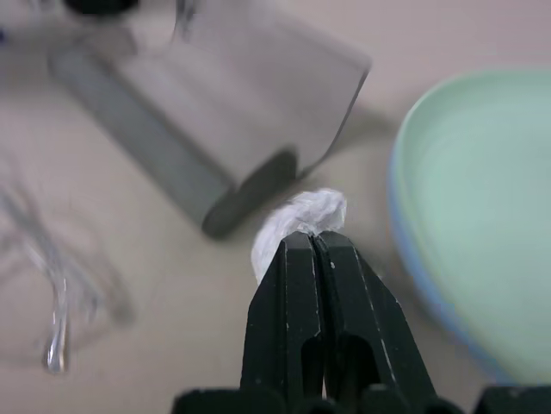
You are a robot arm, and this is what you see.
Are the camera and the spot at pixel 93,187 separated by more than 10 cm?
yes

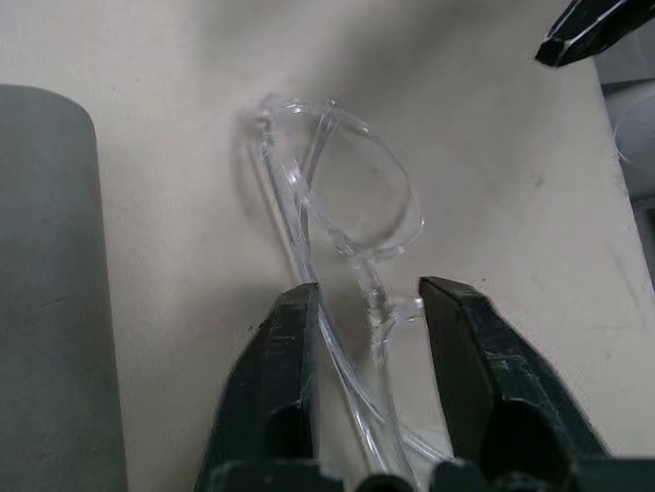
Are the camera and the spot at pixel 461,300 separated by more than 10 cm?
no

